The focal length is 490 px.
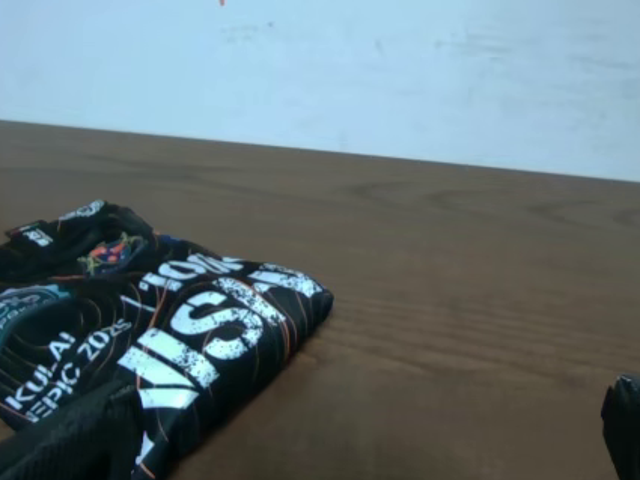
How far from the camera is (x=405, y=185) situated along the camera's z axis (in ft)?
1.790

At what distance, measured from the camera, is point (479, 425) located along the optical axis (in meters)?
0.283

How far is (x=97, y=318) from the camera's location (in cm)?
30.2

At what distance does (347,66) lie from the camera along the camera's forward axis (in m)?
0.563

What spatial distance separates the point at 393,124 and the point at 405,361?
347 mm

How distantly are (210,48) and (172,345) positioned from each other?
416 mm

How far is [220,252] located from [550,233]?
0.316 m

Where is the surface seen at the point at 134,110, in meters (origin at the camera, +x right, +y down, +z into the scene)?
(-0.230, -0.162, 0.637)

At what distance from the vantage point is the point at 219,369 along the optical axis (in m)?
0.270

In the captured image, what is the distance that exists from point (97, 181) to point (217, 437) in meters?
0.352

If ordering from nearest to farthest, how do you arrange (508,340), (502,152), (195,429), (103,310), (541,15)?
(195,429) → (103,310) → (508,340) → (541,15) → (502,152)

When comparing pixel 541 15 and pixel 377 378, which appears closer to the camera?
pixel 377 378

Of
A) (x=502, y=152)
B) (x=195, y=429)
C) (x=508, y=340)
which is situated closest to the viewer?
(x=195, y=429)

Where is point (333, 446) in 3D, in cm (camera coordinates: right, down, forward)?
(0.8, 11.4, 27.3)

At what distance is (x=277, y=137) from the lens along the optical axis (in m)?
0.624

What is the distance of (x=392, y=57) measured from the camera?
1.802 feet

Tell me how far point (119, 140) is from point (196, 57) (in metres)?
0.143

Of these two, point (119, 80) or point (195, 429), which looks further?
point (119, 80)

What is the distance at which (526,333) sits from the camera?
34.8 centimetres

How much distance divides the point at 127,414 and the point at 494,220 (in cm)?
44.8

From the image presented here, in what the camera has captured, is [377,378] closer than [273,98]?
Yes

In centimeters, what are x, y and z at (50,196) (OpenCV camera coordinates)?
(-26.0, -4.3, 50.4)

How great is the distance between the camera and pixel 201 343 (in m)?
0.279
